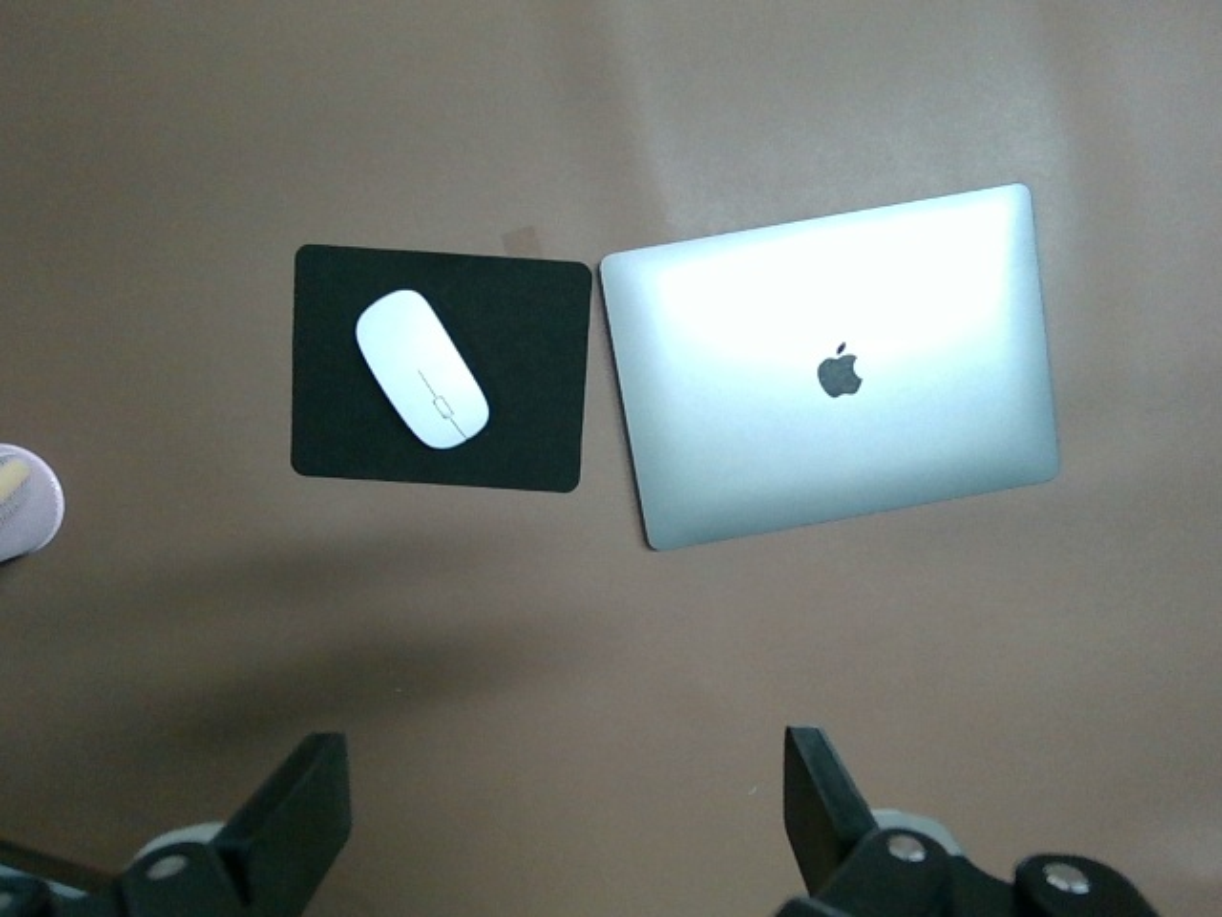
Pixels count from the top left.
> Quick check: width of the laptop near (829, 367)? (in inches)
~8.2 inches.
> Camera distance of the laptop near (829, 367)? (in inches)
~20.4 inches.
